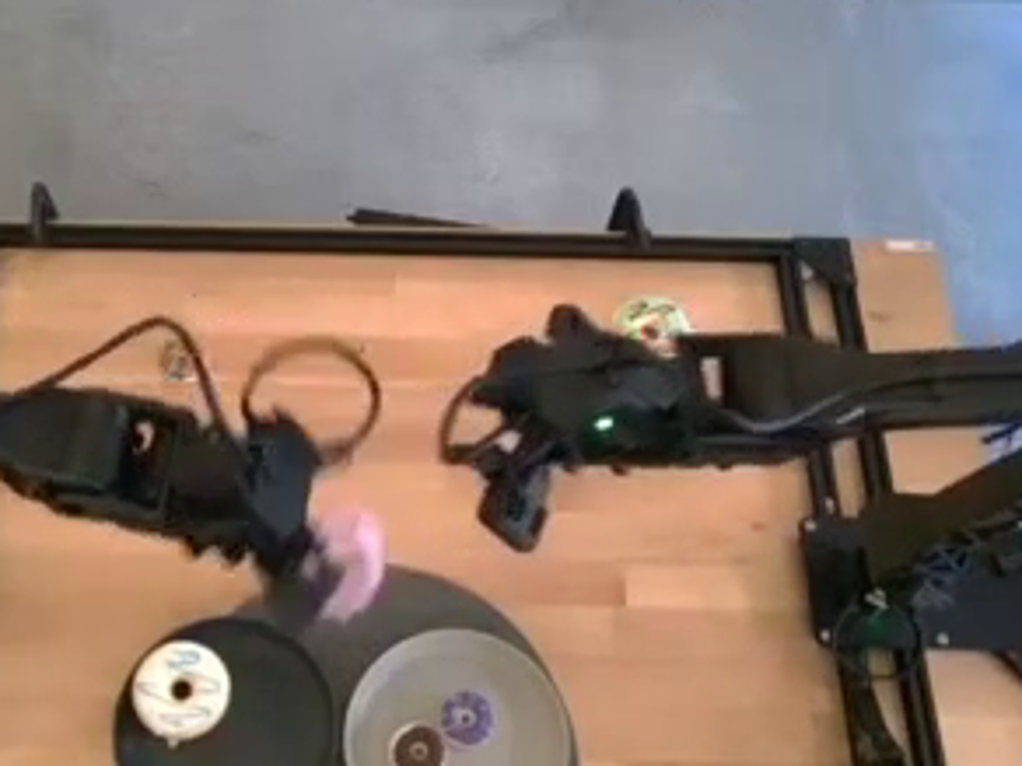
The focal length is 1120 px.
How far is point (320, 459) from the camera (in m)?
0.785
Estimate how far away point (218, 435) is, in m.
0.857
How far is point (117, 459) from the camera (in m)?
0.689
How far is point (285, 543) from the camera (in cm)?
80.6
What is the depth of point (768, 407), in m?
0.664
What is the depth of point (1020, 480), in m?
0.795
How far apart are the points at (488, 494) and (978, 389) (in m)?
0.305
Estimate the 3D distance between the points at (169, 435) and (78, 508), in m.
0.073
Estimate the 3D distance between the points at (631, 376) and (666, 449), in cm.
8.4
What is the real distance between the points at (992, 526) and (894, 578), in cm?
10.1
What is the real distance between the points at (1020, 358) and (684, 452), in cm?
20.0
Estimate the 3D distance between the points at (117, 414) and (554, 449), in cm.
29.9
